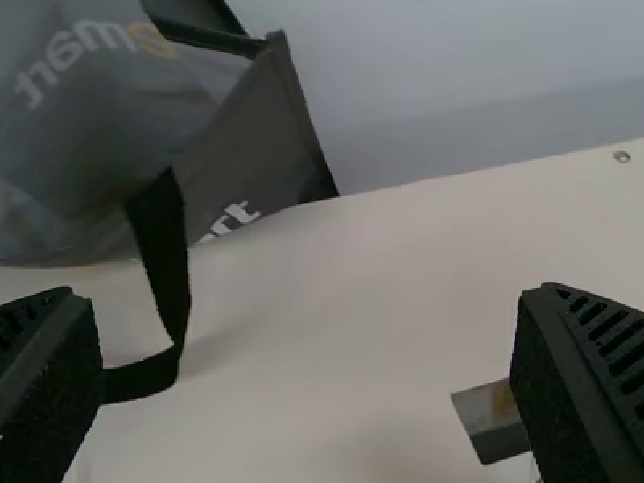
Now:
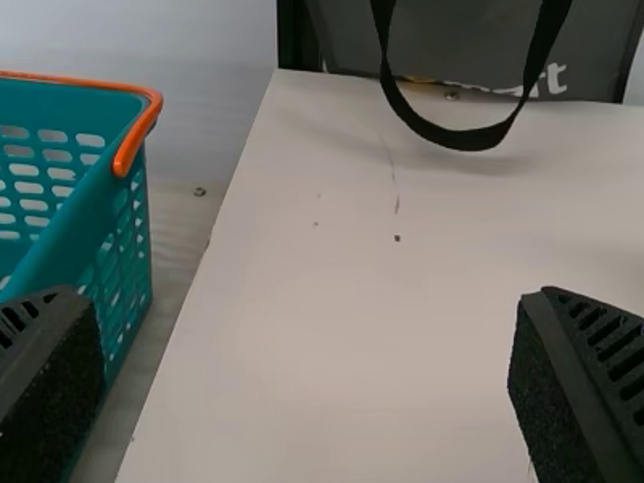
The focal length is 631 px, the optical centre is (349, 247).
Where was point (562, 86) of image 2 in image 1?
[253, 213]
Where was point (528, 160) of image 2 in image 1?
[231, 333]
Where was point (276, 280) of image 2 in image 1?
out of view
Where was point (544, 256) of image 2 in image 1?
out of view
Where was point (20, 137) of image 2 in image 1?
out of view
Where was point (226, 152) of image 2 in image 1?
out of view
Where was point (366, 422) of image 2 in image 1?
out of view
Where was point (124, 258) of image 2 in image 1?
out of view
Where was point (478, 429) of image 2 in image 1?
out of view
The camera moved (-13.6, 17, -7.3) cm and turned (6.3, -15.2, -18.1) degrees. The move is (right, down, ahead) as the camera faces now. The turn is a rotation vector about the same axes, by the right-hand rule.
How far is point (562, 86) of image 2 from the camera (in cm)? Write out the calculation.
Same point in image 1: (253, 213)
Lens distortion: small
Without the rotation = (253, 213) rotated by (-6.3, 15.2, 18.1) degrees = (423, 280)
Shift in y = 280 - 86 = 194 px
Pixels from centre = 280 - 247 = 33 px
Depth = (focal length * move down - pixels from centre * move ahead) / shift = (631 * 17 - 33 * (-7.3)) / 194 = (10727 - (-240.9)) / 194 = 10967.9 / 194 = 56.5 cm
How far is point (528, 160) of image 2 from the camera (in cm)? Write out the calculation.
Same point in image 1: (231, 333)
Lens distortion: small
Without the rotation = (231, 333) rotated by (-6.3, 15.2, 18.1) degrees = (365, 387)
Shift in y = 387 - 160 = 227 px
Pixels from centre = 387 - 247 = 140 px
Depth = (focal length * move down - pixels from centre * move ahead) / shift = (631 * 17 - 140 * (-7.3)) / 227 = (10727 - (-1022)) / 227 = 11749 / 227 = 51.8 cm
